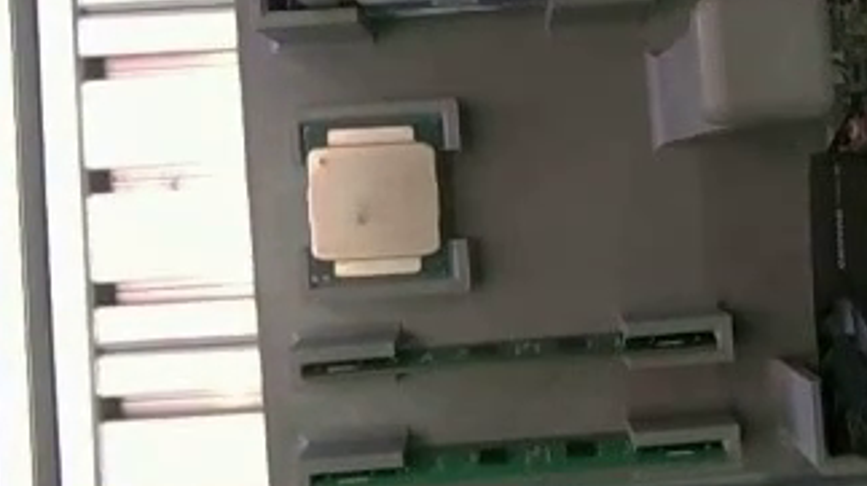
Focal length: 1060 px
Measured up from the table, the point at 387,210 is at 2.3 centimeters.
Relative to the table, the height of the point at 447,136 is 2.0 centimeters.
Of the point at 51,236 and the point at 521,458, the point at 521,458 is higher.
